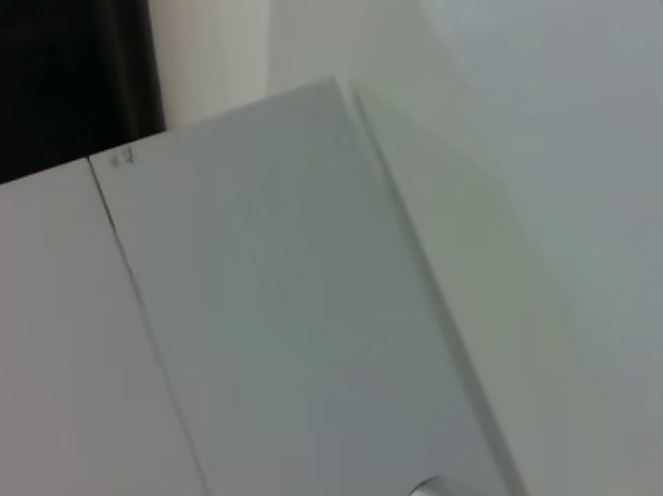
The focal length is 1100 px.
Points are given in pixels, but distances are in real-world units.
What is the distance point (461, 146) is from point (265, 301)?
45.0cm

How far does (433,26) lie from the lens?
1133 millimetres

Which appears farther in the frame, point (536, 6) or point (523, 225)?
point (523, 225)

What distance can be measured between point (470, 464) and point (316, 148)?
0.50m

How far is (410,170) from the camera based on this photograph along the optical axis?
144.7 cm

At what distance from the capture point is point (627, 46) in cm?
75.9

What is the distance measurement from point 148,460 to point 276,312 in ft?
0.84

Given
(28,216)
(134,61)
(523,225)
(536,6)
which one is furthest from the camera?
(134,61)

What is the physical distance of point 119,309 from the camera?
1.54m

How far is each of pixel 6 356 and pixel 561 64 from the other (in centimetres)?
95.1

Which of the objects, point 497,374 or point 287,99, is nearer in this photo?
point 497,374

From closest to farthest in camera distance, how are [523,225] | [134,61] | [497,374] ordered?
[523,225]
[497,374]
[134,61]

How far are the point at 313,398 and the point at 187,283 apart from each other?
238 millimetres

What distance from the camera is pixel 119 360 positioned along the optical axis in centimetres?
151.9

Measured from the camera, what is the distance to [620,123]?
803mm

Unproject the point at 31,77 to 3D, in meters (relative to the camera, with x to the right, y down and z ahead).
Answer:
(-1.159, -0.664, 4.511)

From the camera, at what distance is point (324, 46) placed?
1.64m

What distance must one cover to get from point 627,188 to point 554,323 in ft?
0.92

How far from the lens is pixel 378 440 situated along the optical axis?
1459 millimetres

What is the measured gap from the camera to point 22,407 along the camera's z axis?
1509 millimetres

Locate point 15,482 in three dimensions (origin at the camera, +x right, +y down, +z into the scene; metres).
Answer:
(-0.407, 0.305, 1.481)

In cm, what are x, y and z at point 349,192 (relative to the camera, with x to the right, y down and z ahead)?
(2.6, -7.9, 156.3)

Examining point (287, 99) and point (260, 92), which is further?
point (260, 92)
